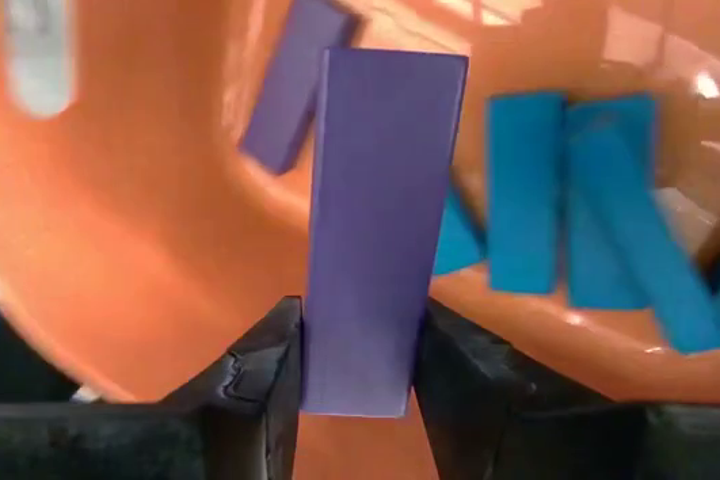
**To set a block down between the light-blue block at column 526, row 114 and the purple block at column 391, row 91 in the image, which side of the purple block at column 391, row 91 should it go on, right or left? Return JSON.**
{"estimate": "right"}

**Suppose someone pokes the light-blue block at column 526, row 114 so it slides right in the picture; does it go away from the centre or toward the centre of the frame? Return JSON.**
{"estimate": "away from the centre"}

